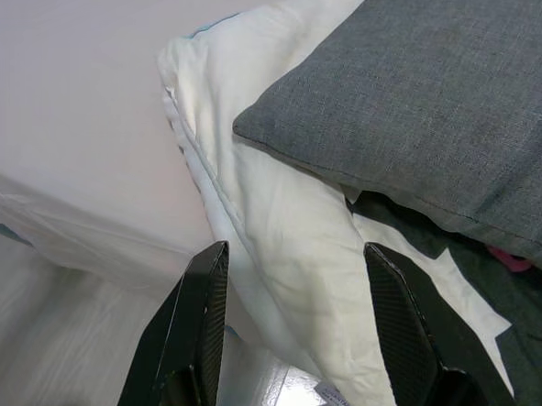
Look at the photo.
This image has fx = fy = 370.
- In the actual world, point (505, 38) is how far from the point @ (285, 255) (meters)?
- 0.186 m.
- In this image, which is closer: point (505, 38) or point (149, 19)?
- Point (505, 38).
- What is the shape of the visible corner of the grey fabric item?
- Pointed, with a slightly rounded tip.
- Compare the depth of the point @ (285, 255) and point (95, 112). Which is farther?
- Point (95, 112).
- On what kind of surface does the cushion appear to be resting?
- It appears to be resting on soft, mostly white bedding or similar fabric.
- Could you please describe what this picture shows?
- The picture shows two black gripper fingers in front of a rumpled white quilt or similar fabric, with a grey cushion and some dark green patterned fabric to the right.
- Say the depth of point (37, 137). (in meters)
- 0.370 m.
